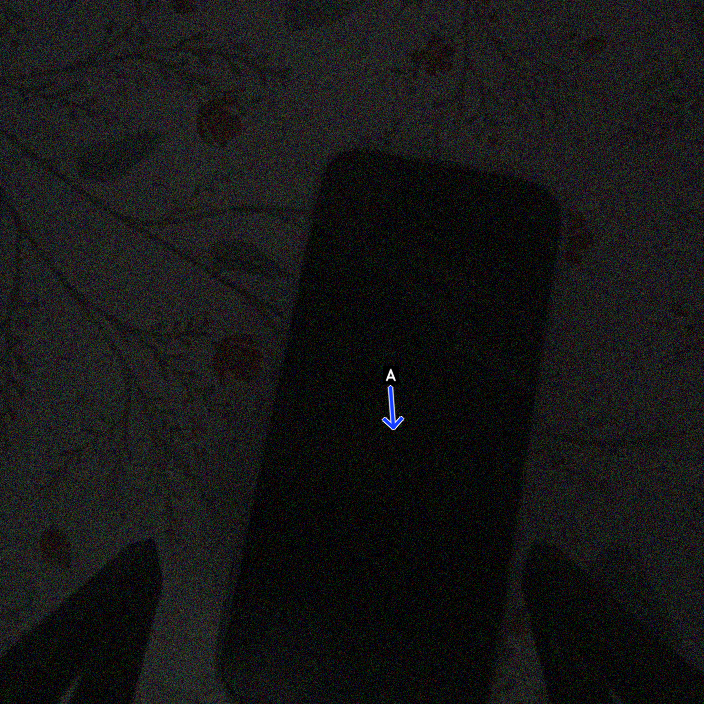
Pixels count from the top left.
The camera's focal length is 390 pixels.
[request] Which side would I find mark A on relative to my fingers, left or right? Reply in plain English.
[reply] I'd say right.
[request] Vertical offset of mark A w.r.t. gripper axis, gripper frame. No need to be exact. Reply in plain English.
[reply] You need 2 cm up.
